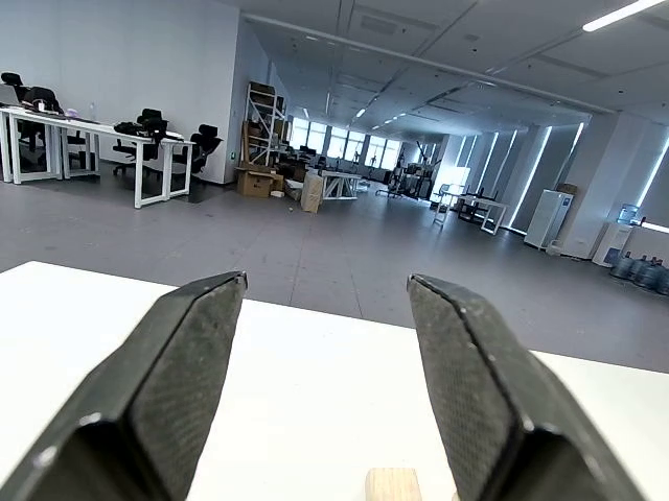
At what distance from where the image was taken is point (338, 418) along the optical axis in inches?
10.20

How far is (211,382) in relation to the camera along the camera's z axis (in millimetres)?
75

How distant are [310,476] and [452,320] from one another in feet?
0.638

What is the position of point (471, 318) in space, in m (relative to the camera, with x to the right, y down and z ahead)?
(0.028, 0.010, 0.064)

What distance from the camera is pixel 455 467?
0.220 ft

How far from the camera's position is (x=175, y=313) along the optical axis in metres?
0.066

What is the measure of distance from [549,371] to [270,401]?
0.786ft

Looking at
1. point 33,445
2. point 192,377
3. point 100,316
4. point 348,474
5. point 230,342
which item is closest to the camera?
point 33,445

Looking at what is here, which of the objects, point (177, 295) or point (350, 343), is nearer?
point (177, 295)

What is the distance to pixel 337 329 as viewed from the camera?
0.378 metres

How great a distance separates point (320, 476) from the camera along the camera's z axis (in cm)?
21.1

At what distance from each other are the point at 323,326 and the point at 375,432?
0.476 feet

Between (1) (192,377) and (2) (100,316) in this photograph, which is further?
(2) (100,316)

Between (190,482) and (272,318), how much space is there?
0.303 m

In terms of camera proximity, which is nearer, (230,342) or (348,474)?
(230,342)

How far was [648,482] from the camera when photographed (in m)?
0.265

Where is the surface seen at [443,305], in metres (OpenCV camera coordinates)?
(0.025, 0.009, 0.072)

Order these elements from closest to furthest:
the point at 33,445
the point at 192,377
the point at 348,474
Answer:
the point at 33,445, the point at 192,377, the point at 348,474

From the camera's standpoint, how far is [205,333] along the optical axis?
0.238 feet

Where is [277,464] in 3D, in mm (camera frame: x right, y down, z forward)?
(-38, 132, 212)

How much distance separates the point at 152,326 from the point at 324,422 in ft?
0.725

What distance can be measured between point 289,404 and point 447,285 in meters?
0.221

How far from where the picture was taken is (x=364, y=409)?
0.273m
